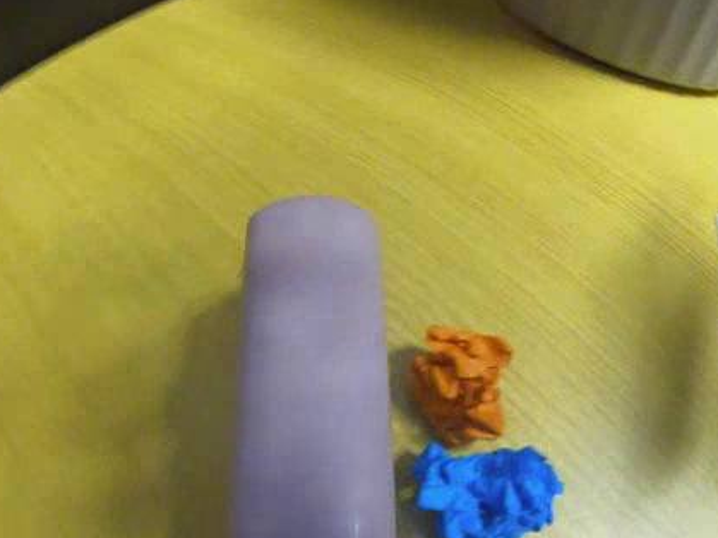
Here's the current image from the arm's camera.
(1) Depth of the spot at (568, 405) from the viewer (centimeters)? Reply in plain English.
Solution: 16.4 cm from the camera.
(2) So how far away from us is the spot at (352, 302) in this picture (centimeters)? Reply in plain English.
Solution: Maybe 13.5 cm.
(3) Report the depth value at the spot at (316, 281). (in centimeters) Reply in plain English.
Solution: Maybe 13.6 cm.
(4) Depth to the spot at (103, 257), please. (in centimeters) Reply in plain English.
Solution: Roughly 19.1 cm from the viewpoint.
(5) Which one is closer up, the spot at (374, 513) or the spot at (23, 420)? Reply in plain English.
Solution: The spot at (374, 513) is the nearer one.
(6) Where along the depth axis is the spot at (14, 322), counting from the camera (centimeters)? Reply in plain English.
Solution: Maybe 17.6 cm.
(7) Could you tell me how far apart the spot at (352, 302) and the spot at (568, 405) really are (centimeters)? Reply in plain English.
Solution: About 8.6 cm.
